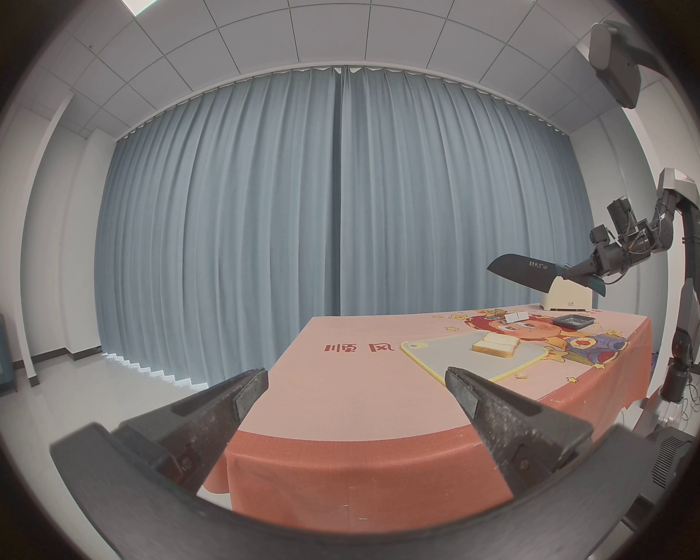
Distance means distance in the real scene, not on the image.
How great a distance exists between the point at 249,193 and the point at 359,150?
832 mm

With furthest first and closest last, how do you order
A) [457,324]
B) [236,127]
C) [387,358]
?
[236,127], [457,324], [387,358]

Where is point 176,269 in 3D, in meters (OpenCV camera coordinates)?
(-1.337, -0.075, 1.153)

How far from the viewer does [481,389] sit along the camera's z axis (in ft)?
0.213

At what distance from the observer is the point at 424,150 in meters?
1.204

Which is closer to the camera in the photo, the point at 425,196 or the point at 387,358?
the point at 387,358

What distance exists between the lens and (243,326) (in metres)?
1.192

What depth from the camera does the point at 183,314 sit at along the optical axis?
1.166 meters

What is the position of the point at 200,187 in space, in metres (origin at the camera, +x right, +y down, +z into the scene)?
(-1.159, -0.710, 1.159)

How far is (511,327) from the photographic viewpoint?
1.402 feet

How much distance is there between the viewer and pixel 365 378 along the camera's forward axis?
0.856 feet

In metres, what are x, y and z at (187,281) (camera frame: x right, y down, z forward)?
(-1.220, 0.021, 1.172)

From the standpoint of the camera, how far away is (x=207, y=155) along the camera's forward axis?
1.158m

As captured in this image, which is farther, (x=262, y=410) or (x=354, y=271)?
(x=354, y=271)

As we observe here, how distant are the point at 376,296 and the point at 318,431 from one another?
1.059 metres

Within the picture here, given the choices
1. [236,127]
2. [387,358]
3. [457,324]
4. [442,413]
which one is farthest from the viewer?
[236,127]

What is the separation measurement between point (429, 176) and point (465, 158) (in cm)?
40.0

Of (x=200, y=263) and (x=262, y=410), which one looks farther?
(x=200, y=263)

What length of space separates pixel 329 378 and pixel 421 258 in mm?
1124

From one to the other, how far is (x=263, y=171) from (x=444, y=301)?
1.562 m

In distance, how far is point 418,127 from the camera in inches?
47.34

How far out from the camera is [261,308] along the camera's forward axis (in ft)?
3.924

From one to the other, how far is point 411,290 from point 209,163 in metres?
1.824
